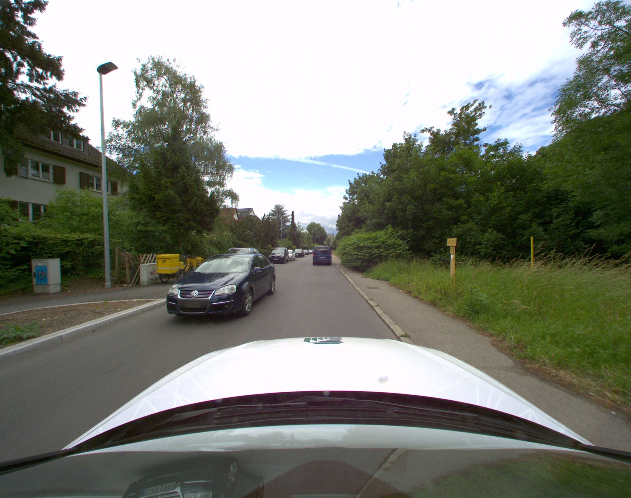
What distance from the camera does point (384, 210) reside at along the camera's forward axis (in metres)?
18.5

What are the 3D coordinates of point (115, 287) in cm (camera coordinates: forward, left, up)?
(906, 784, -151)

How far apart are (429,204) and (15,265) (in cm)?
2001

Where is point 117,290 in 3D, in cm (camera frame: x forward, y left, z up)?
(848, 725, -151)

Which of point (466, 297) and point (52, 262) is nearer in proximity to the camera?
point (466, 297)

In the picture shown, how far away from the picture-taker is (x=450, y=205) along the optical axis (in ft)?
49.4

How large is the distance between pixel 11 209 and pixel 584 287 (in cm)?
1463

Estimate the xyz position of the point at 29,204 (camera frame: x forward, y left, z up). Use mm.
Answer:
(15867, 19553, 2855)

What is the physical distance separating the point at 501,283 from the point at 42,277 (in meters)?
13.8

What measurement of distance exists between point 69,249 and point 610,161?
1839cm

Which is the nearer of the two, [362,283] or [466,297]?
[466,297]

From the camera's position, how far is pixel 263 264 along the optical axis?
751cm

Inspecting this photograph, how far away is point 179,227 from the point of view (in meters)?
12.5

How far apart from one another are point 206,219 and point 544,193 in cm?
1759

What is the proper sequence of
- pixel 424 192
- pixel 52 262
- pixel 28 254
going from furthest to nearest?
pixel 424 192 → pixel 28 254 → pixel 52 262

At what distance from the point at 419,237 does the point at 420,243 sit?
67cm

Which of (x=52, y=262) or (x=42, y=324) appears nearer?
(x=42, y=324)

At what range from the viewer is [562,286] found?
183 inches

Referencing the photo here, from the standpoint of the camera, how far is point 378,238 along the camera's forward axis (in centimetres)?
1537

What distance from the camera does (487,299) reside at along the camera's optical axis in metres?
4.99

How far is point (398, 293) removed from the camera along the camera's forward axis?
7.73 metres

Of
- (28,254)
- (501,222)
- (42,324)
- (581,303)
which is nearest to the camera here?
(581,303)

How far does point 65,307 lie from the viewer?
616 centimetres
